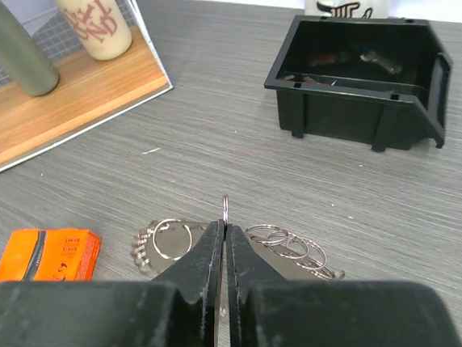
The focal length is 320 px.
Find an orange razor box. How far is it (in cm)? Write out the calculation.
Location: (59, 255)
Endpoints: (2, 257), (98, 252)
Span in pixels = sqrt((98 - 2)**2 + (257 - 252)**2) = 96 px
Real span ~ 10.6 cm
Distance from the camera = focal length * real span / span in pixels = 320 * 10.6 / 96 = 35.3 cm
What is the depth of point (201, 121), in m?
0.421
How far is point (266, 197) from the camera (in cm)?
34.4
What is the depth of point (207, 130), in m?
0.411
